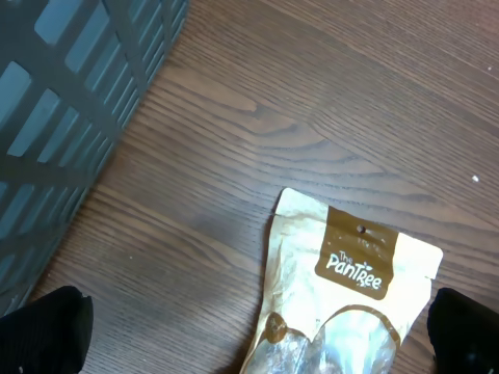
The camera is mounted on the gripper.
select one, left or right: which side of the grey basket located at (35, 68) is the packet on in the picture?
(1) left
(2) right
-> 2
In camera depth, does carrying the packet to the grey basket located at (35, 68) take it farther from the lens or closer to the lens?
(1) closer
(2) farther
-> 1
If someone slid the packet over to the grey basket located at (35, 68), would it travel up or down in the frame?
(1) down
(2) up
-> 2
